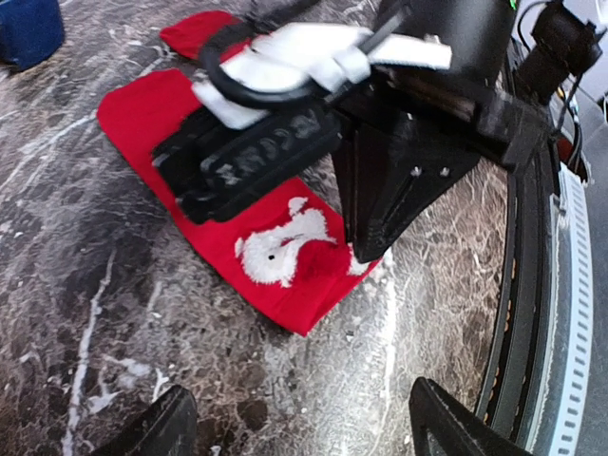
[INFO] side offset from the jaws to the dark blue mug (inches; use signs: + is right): -9.9
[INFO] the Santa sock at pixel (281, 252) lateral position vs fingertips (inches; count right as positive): -0.4
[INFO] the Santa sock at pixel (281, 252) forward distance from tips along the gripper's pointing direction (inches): 3.9
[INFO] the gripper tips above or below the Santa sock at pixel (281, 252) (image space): below
